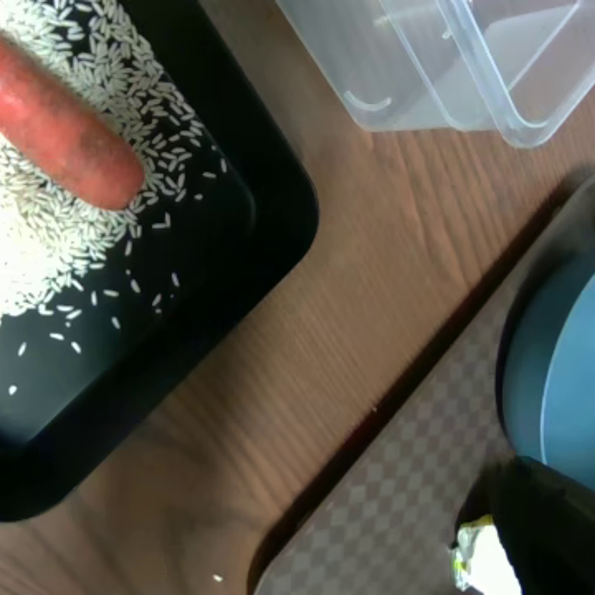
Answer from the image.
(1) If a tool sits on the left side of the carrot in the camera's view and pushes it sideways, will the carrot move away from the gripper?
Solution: No
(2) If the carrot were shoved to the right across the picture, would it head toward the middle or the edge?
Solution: The middle
